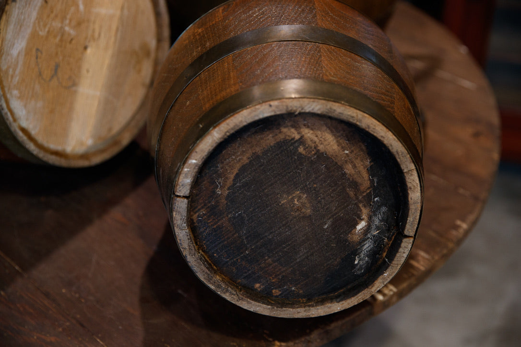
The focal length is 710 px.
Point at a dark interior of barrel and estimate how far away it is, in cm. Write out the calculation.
Location: (300, 208)
Opposite edges: (189, 213), (406, 205)
Size in pixels = √((406 − 189)² + (213 − 205)²) = 217 px
Physical size ≈ 17.3 cm
Depth = focal length × physical size ÷ size in pixels = 710 × 17.3 ÷ 217 = 56.6 cm
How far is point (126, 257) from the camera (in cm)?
68.7
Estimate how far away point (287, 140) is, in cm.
54.3
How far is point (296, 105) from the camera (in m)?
0.515
